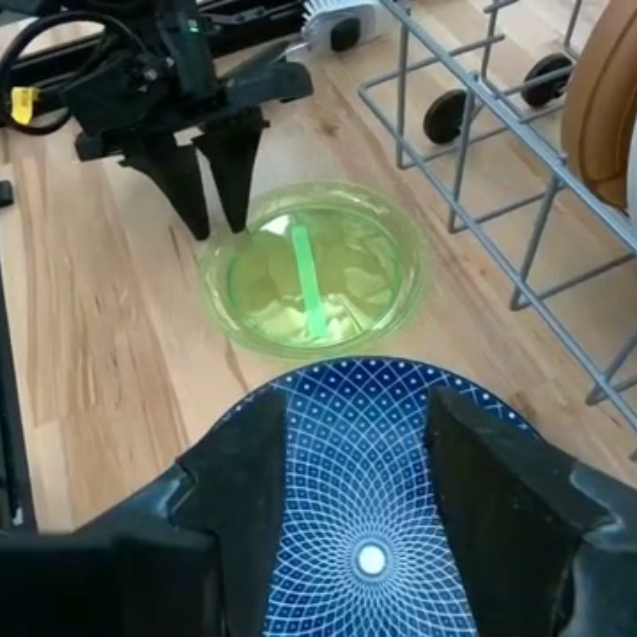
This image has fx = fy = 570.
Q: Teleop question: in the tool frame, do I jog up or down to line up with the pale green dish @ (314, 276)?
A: down
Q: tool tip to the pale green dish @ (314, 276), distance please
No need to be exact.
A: approximately 29 cm
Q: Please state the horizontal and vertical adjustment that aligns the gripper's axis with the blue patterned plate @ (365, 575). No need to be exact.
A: 2 cm right and 17 cm down
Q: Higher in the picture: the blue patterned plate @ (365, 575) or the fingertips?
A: the fingertips
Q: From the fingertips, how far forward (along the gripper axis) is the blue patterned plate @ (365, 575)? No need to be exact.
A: approximately 12 cm
